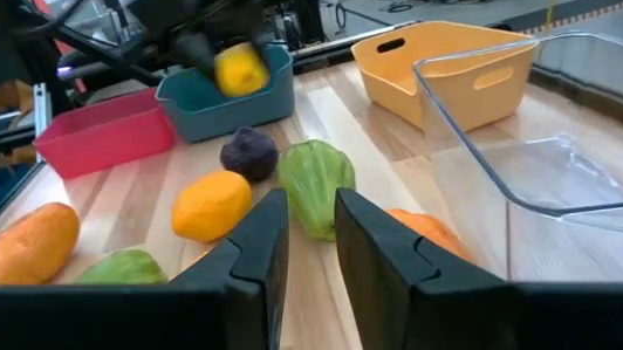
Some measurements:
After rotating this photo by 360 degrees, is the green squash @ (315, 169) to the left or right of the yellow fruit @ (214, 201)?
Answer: right
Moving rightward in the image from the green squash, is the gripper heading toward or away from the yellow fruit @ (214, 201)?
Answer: away from
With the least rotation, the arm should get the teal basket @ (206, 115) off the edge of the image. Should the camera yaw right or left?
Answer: right
